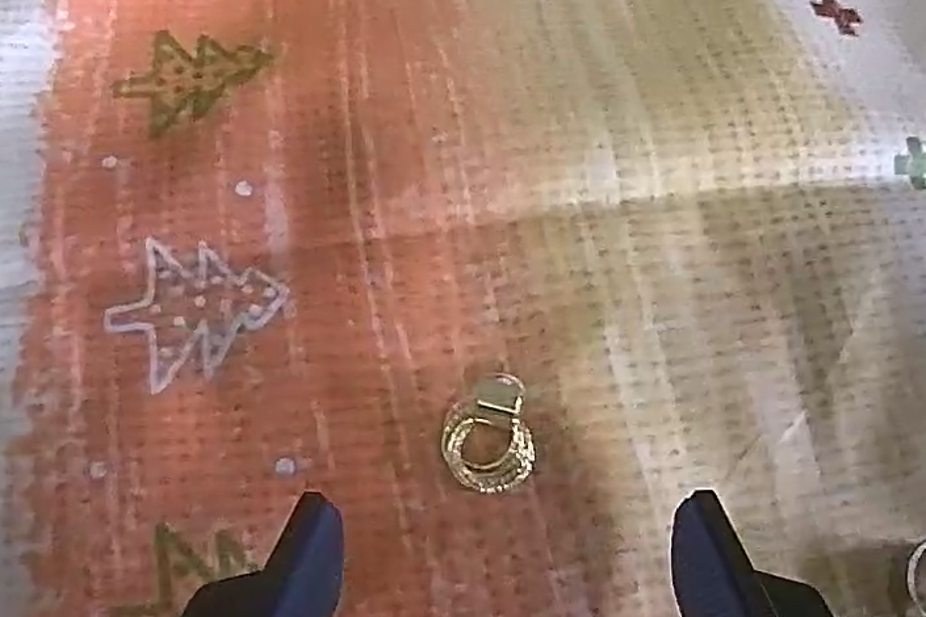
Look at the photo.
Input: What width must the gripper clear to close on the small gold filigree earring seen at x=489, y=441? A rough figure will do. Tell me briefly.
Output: It measures about 0.02 meters.
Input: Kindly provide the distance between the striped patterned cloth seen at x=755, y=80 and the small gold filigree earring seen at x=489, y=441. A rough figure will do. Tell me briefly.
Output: They're about 0.13 meters apart.
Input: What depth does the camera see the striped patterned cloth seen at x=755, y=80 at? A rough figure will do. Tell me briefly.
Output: 0.21 meters from the camera.
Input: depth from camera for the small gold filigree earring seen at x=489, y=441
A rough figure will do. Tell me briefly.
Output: I'd estimate 0.17 meters.
